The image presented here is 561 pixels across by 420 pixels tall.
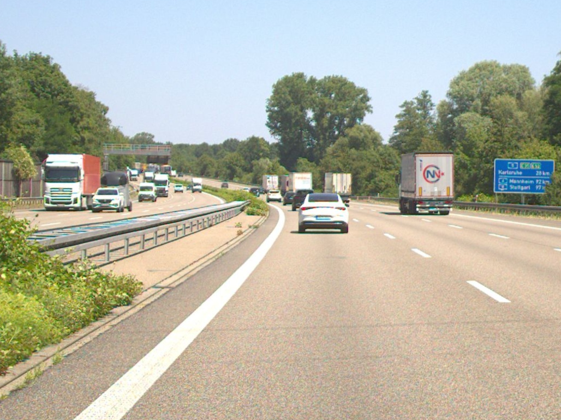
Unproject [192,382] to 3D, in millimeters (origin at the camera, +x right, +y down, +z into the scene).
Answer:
(-693, 1344, 14733)

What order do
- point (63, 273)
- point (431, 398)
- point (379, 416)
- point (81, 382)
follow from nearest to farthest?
1. point (379, 416)
2. point (431, 398)
3. point (81, 382)
4. point (63, 273)

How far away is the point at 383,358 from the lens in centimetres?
1684

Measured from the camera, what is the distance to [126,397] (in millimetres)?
13676

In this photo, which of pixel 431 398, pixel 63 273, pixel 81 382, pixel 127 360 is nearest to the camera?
pixel 431 398

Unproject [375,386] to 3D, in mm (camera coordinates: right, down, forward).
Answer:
(730, 1356, 14428)

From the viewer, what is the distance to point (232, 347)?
58.7ft

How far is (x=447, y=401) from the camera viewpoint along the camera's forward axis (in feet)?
44.0

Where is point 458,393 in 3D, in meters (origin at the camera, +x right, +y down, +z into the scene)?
(1.33, 1.37, 13.93)

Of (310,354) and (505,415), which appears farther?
(310,354)

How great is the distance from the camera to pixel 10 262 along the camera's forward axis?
21982 mm

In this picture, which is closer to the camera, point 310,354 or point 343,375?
point 343,375

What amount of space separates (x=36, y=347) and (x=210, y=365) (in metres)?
1.64

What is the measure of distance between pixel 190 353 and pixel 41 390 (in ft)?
11.1

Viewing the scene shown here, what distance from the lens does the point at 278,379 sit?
14913 millimetres

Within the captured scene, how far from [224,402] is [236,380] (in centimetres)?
152

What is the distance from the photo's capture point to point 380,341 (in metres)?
18.9

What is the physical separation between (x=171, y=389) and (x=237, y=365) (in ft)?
6.40

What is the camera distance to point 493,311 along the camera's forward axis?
23.2 m

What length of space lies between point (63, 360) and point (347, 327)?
4.77 m

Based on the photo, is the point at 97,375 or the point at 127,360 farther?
the point at 127,360

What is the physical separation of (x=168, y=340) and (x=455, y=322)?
395 centimetres

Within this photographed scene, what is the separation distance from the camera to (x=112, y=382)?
14.6 m
